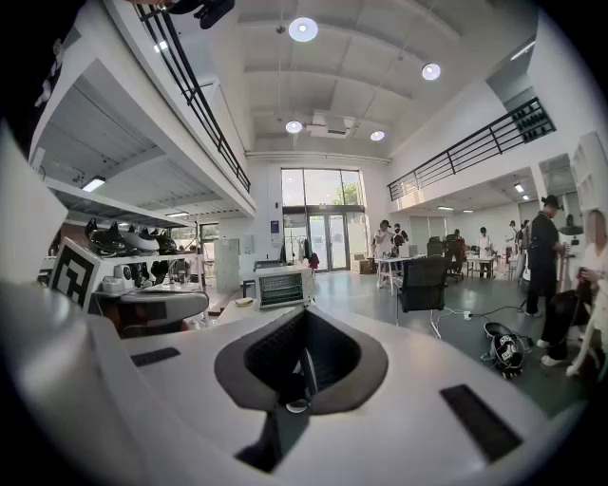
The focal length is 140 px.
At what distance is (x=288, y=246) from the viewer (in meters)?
5.15

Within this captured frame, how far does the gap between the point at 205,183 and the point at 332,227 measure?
4.45 m

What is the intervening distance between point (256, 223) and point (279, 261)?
1.58 metres

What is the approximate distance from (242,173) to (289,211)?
2088mm

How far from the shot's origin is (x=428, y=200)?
3.67 metres

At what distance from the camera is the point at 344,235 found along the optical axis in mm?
5586

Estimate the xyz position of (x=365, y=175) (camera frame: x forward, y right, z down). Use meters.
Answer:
(5.470, 2.401, -2.658)

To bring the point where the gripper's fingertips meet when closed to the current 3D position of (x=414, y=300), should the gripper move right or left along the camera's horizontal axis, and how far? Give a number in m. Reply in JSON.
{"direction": "right", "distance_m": 1.156}

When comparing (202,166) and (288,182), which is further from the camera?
(288,182)

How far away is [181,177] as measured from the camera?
2.17m

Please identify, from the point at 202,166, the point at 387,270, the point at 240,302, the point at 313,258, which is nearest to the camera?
the point at 240,302

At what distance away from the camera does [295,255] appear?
202.67 inches

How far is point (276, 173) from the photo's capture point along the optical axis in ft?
17.02

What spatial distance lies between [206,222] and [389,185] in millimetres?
7419

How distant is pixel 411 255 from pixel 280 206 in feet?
14.30

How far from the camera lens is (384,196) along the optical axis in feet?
17.88

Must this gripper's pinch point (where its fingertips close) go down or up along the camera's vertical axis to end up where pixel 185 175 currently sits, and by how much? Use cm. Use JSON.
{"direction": "up", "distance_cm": 129.2}

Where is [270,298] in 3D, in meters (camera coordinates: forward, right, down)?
(1.030, -0.283, 0.454)

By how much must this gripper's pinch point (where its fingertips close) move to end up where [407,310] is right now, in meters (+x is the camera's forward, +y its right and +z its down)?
(1.185, 1.093, 0.734)

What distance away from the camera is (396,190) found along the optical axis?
198.89 inches

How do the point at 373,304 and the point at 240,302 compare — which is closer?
the point at 240,302

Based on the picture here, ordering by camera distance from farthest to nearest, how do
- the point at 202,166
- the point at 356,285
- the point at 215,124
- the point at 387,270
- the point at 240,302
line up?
1. the point at 356,285
2. the point at 387,270
3. the point at 215,124
4. the point at 202,166
5. the point at 240,302

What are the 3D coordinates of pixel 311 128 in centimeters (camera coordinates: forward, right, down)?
(412.8, 12.1, -369.9)

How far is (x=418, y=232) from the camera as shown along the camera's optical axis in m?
4.86

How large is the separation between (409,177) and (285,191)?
15.263 feet

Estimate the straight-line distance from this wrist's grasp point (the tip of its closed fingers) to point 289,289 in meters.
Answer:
1.05
